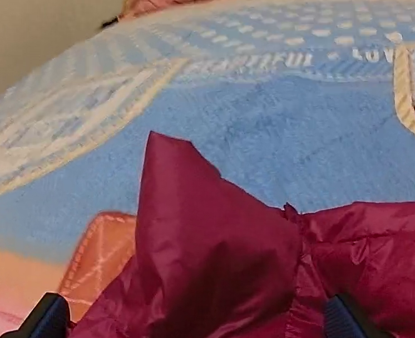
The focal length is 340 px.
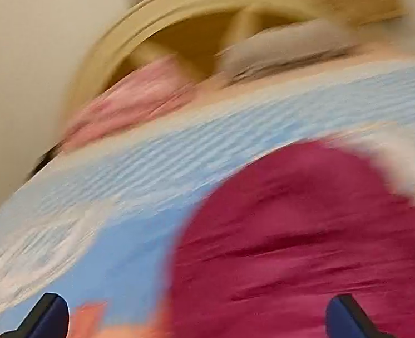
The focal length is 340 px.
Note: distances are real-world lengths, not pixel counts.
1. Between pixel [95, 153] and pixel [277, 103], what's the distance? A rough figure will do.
26 inches.
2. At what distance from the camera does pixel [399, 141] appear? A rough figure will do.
21 inches.
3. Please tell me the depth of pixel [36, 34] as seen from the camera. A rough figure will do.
69 inches.
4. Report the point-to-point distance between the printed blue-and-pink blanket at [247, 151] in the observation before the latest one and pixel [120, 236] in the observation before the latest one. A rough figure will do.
4 inches.
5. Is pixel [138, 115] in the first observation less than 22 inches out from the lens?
Yes.
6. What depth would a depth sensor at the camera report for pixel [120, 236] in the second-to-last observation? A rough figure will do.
8 inches.
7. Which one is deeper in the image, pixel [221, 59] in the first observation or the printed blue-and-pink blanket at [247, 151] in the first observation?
Pixel [221, 59] in the first observation.
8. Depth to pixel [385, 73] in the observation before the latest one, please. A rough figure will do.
12 inches.
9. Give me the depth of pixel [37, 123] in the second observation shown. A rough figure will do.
77 inches.
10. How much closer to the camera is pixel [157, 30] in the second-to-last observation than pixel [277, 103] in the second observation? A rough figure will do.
7 inches.
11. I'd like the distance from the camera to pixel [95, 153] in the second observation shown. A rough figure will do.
47 inches.
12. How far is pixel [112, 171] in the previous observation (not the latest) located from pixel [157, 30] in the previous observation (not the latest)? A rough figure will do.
24 inches.
